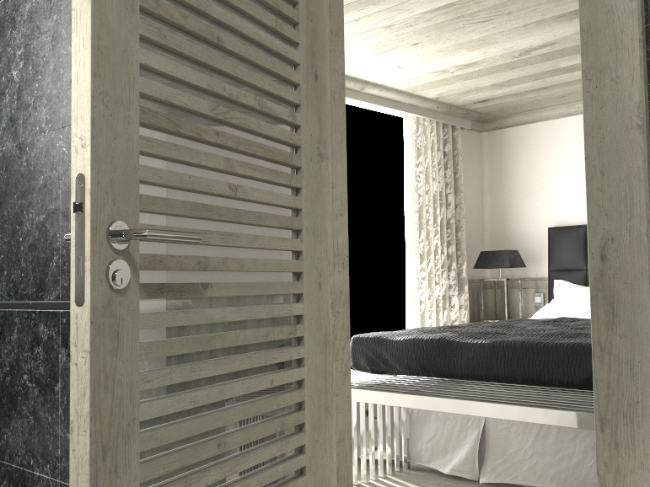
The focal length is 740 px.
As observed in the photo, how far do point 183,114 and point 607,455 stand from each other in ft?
4.14

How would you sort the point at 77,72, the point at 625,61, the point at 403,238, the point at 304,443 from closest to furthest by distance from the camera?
1. the point at 625,61
2. the point at 77,72
3. the point at 304,443
4. the point at 403,238

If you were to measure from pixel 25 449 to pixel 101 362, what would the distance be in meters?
1.23

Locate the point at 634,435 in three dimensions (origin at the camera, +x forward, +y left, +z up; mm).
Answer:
(1426, -623, -389)

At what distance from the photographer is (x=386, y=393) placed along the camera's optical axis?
377cm

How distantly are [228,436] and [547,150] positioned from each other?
19.1 feet

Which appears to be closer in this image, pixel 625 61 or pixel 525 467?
pixel 625 61

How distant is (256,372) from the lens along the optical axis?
2.10 meters

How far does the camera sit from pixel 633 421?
56.3 inches

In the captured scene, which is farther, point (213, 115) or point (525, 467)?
point (525, 467)

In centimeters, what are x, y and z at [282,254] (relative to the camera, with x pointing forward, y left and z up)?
(225, 12, -3)

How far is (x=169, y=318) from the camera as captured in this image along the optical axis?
69.0 inches

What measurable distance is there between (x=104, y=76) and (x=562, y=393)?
2.69 metres

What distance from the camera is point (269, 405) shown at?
2112 mm

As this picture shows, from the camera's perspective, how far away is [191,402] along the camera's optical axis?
1.81 meters

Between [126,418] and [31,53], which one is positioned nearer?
[126,418]

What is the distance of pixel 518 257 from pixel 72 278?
588cm

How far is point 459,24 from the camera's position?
15.5ft

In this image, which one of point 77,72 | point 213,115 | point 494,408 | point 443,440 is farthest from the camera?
point 443,440

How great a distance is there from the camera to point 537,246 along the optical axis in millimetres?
7102

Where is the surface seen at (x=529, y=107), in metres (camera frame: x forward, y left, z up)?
(6.92, -1.97, 1.32)

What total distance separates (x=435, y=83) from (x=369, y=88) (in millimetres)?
558

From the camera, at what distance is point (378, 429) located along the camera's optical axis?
4281mm
